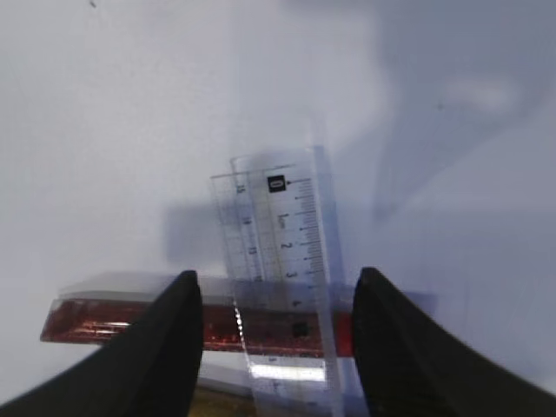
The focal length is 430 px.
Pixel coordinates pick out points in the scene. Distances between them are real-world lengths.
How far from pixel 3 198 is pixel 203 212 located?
2.59 inches

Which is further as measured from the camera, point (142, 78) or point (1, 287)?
point (1, 287)

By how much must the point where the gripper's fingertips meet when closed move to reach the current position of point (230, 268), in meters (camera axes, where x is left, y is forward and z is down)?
(0.015, 0.022, 0.000)

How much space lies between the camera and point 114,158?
0.137m

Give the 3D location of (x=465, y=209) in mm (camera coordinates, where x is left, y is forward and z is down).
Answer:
(-61, 140, 6)

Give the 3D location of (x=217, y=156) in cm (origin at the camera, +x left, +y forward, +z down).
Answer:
(2.0, 13.6, -1.1)

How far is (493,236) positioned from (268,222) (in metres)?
0.076

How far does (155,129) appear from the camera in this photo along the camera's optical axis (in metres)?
0.134

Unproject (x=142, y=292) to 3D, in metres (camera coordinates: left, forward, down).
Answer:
(0.048, 0.150, 0.035)

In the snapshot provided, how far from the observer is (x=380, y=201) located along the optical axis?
0.140 meters

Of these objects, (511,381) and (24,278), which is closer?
(511,381)

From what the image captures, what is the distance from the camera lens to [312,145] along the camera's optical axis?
0.135 meters

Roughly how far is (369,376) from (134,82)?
0.105 meters

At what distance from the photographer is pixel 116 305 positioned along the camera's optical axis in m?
0.147

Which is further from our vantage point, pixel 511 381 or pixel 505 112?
pixel 505 112

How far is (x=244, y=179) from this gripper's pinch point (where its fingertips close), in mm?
32

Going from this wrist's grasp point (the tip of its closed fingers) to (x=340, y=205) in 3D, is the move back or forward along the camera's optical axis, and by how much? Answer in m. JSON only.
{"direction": "forward", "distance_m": 0.019}

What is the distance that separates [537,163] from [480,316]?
0.184 ft

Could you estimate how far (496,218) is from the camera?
0.141 metres

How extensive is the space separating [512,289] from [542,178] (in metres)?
0.040

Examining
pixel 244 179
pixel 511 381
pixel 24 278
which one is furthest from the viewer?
pixel 24 278

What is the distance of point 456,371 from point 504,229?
0.086 m

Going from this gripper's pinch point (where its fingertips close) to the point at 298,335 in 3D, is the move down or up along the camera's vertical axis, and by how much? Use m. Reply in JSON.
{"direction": "down", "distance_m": 0.022}

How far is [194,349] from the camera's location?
0.349ft

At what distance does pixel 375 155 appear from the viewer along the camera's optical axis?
136mm

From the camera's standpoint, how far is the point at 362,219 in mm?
142

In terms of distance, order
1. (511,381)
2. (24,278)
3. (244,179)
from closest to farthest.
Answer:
(511,381), (244,179), (24,278)
